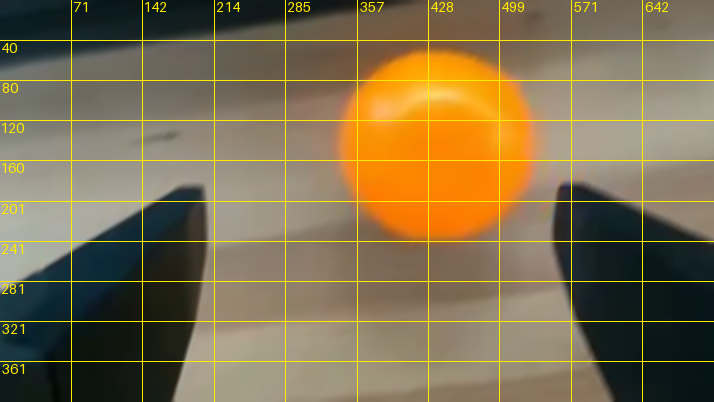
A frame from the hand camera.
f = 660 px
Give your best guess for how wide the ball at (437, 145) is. 5.0 centimeters
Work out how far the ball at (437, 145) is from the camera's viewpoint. 16.5 centimeters
